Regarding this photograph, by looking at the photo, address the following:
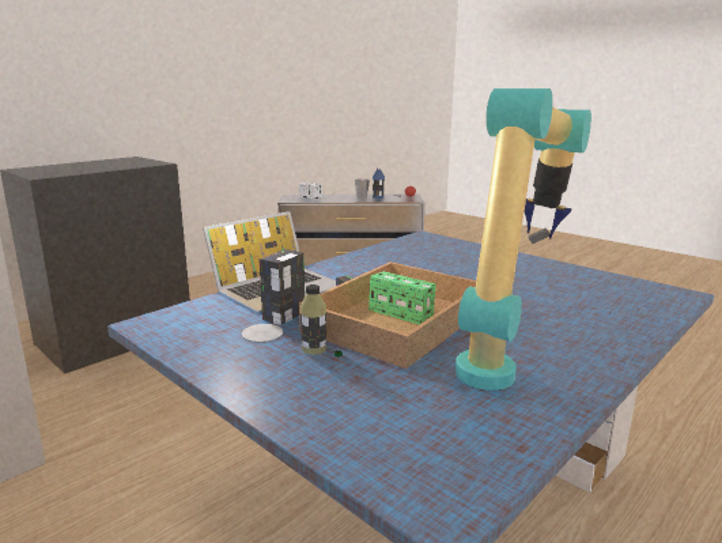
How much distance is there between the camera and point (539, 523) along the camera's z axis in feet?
6.359

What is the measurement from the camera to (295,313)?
55.27 inches

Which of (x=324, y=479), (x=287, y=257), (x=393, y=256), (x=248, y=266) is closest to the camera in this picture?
(x=324, y=479)

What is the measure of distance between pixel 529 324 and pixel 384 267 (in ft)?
1.392

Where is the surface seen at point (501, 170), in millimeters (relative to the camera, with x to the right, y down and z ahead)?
(260, -187, 1025)

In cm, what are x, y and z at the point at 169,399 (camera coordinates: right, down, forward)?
(-93.0, 62.0, 262.2)

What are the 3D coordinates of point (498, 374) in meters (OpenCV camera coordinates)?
(0.265, 0.200, 1.076)

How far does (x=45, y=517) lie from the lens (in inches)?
74.64

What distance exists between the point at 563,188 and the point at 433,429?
632 mm

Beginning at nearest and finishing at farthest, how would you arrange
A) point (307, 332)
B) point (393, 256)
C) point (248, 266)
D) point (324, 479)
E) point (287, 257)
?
point (324, 479)
point (307, 332)
point (287, 257)
point (248, 266)
point (393, 256)

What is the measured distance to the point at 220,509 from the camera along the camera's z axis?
6.417 ft

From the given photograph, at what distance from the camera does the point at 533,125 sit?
0.987 meters

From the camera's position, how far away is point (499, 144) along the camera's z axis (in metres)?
1.028

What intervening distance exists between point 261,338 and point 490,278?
551 mm

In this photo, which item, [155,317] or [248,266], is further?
[248,266]

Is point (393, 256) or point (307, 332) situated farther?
point (393, 256)

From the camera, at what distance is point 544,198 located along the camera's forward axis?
1271mm

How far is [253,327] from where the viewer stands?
4.390 ft

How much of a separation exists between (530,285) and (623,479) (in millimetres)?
1038

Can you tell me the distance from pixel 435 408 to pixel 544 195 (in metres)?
0.568

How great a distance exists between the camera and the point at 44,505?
6.398 feet

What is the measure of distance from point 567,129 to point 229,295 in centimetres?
94.8
